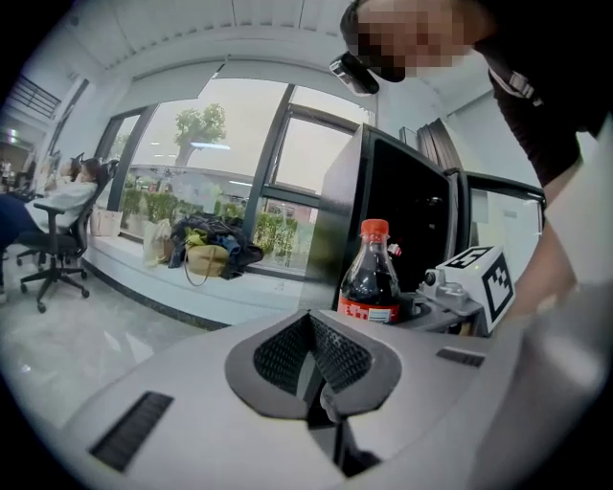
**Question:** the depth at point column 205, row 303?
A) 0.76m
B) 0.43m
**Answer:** A

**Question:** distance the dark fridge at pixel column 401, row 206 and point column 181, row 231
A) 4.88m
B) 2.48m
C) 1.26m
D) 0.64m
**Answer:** C

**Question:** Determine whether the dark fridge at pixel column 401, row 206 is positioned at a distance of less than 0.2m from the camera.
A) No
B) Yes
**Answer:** A

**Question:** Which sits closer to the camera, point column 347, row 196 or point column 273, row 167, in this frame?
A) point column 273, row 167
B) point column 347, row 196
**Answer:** B

